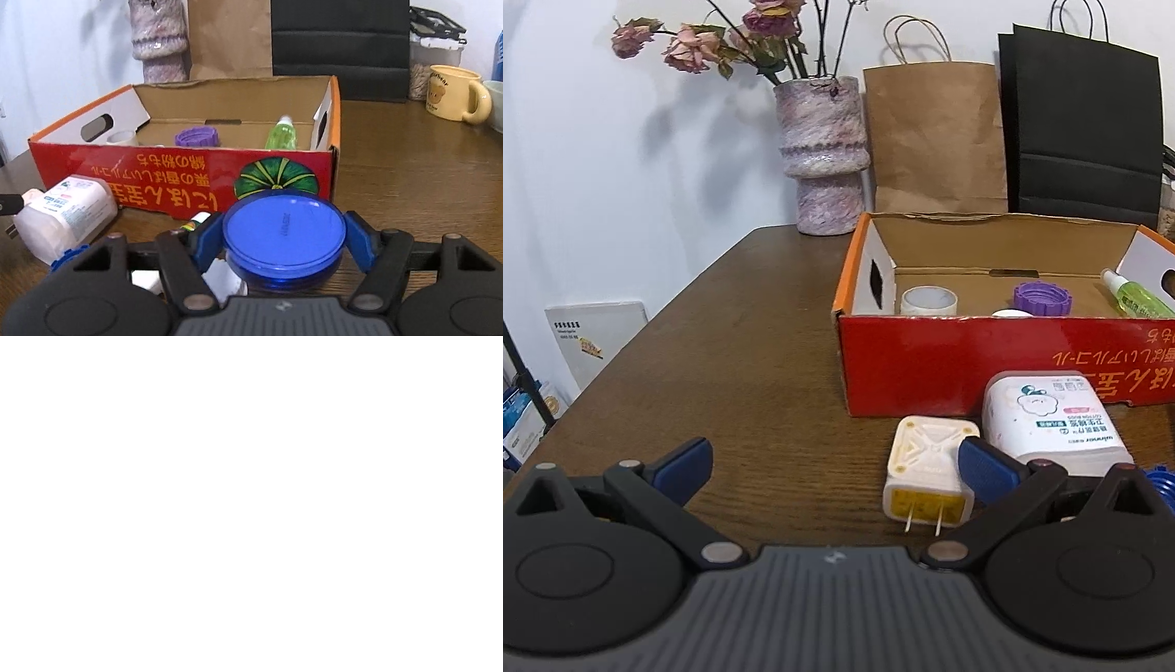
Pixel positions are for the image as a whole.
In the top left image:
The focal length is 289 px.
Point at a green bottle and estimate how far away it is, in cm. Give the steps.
Location: (281, 133)
Edge pixels: (269, 132), (296, 132)
Size in the image = 296 − 269 = 27 px
Actual size ≈ 3.0 cm
Depth = focal length × actual size / size in the image = 289 × 3.0 / 27 = 32.1 cm
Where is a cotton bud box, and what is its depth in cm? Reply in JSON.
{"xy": [64, 216], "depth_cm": 16.7}
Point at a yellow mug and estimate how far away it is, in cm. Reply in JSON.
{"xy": [455, 98], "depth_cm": 40.6}
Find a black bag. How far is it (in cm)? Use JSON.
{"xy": [341, 16], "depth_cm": 47.3}
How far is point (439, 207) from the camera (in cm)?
23.1
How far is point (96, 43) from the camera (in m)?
0.721
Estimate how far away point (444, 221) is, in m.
0.214
